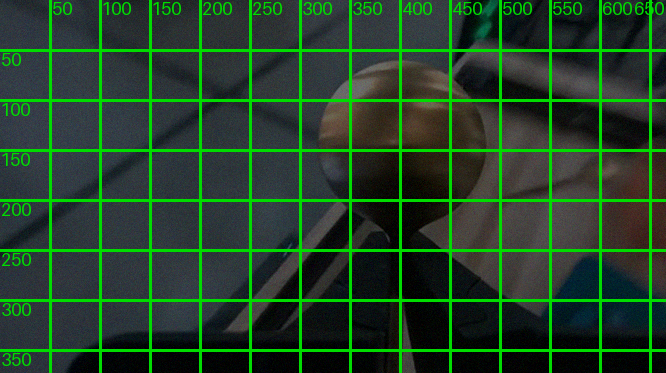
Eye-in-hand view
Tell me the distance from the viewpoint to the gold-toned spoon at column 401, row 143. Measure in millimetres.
~86mm.
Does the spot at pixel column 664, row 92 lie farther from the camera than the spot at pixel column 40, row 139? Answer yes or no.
No.
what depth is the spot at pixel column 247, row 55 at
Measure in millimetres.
~2454mm.
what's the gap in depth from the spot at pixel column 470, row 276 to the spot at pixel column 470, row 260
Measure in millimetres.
~365mm.
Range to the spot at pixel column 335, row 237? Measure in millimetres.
~459mm.
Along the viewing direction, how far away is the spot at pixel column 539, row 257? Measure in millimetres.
~439mm.
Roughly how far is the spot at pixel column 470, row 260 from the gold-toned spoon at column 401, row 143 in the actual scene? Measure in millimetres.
~392mm.
